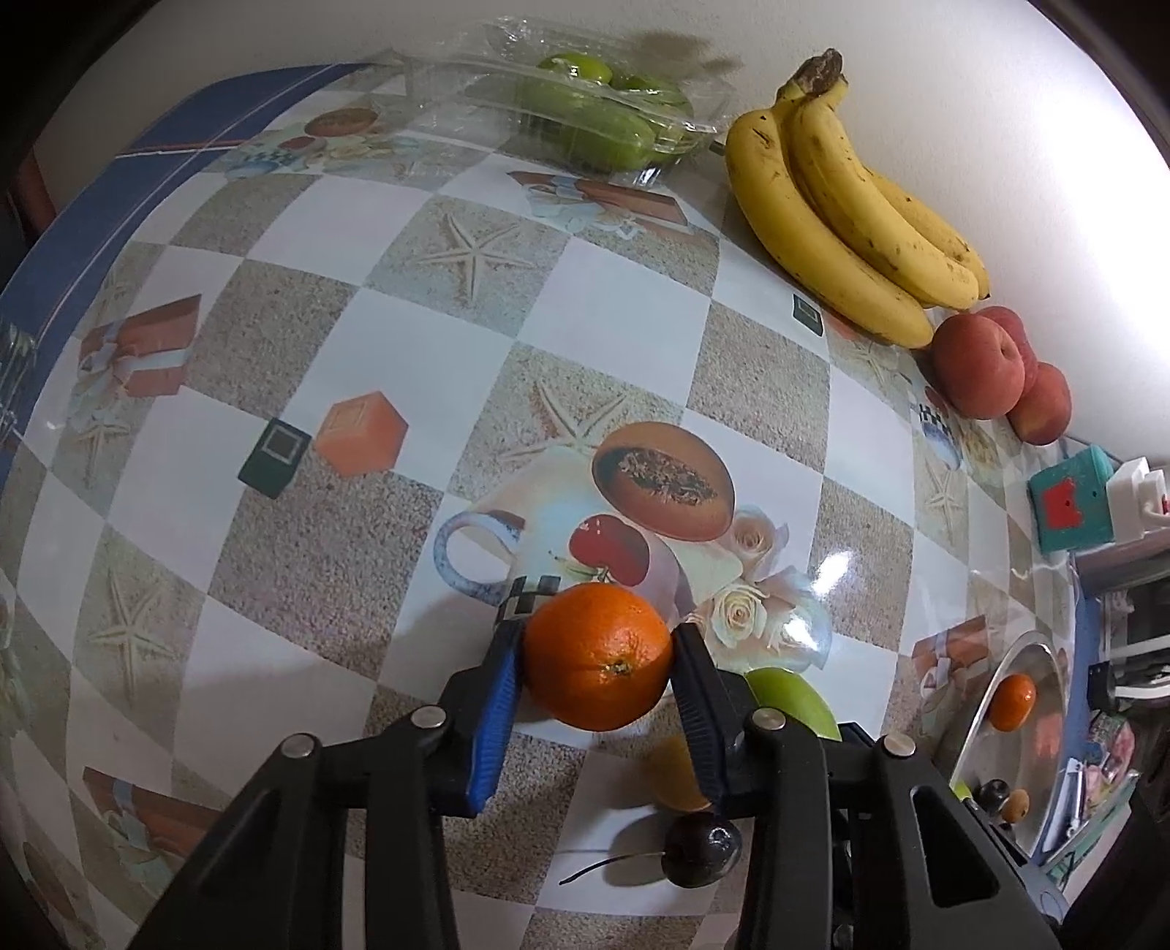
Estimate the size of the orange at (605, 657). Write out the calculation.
Physical size ~ 3.6 cm
Opposite edges: (524, 657), (672, 657)
Apparent size = 672 - 524 = 148 px
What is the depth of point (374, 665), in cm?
11.3
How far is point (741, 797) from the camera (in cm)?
6.3
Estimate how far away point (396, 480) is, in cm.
12.7
